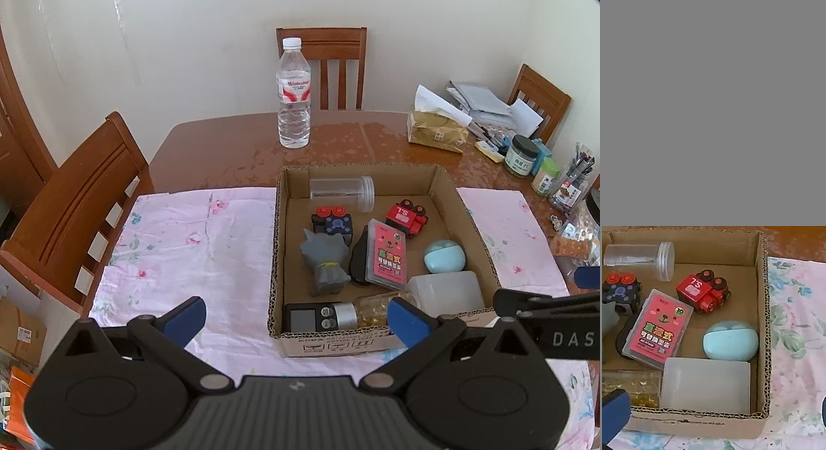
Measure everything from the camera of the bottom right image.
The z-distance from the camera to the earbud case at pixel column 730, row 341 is 12.2 inches.
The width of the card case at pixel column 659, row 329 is 2.2 inches.
